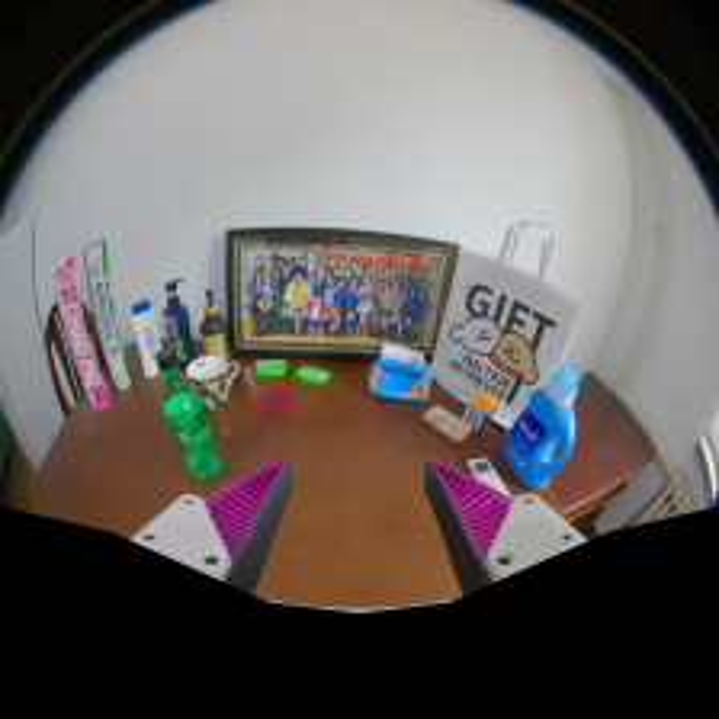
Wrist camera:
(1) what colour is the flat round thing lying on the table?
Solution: it's a dark red or pinkish red.
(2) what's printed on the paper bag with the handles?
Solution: it has the word gift in big letters and two cartoon dogs on it.
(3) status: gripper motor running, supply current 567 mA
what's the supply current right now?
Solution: 567 mA
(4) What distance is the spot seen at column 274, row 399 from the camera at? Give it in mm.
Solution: About 620 mm.
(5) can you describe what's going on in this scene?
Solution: a two-fingered gripper is facing a wooden table with household items spread around it, including bottles, a mug, a pack of tissues and a gift bag. a framed group photo stands at the back against a plain white wall.
